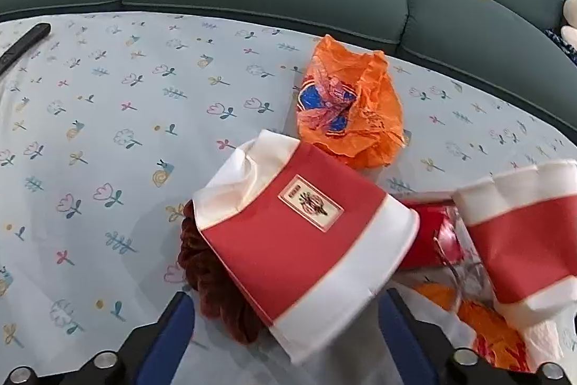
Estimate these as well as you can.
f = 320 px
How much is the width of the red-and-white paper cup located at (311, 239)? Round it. 8 cm
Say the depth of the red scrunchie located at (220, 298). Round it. 15 cm
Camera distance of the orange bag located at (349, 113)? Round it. 24 cm
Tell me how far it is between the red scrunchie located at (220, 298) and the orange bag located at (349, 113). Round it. 17 cm
